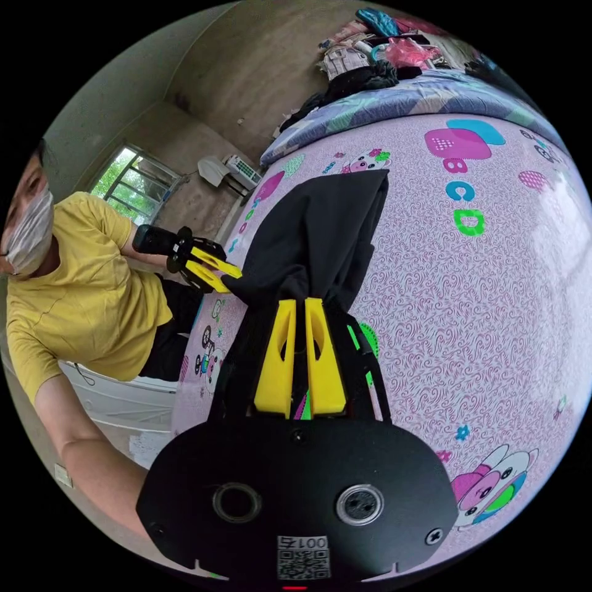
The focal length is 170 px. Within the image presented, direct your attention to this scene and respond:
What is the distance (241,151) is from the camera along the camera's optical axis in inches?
98.87

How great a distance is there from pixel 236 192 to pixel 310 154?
9.389 feet

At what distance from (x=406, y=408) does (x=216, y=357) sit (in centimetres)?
36.6

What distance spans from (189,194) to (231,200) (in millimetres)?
738

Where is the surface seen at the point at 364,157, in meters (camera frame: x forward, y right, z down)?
(0.287, 0.144, -0.298)

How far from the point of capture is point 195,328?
488mm

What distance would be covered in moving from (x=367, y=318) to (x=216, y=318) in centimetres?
36.4

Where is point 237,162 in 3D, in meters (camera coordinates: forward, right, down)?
(2.291, -0.961, -2.185)

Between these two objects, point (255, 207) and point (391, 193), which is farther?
point (255, 207)

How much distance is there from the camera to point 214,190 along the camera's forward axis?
242.7 cm

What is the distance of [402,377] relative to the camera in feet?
0.451

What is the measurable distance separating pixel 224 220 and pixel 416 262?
3.151 m

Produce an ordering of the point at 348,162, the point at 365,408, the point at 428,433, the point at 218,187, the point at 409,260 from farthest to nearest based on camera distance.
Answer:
the point at 218,187 → the point at 348,162 → the point at 409,260 → the point at 428,433 → the point at 365,408

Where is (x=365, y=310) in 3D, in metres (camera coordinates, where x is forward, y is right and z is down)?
(0.188, 0.078, 0.016)

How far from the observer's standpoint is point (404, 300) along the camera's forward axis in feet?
0.533

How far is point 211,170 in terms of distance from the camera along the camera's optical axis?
2064mm

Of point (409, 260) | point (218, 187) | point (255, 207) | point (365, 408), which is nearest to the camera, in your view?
point (365, 408)

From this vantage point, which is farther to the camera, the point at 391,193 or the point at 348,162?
the point at 348,162

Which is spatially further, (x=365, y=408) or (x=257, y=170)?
(x=257, y=170)

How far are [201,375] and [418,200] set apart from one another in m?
0.558

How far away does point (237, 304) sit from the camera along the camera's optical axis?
0.364m

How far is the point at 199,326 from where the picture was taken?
0.471 m

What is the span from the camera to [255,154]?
8.353 feet
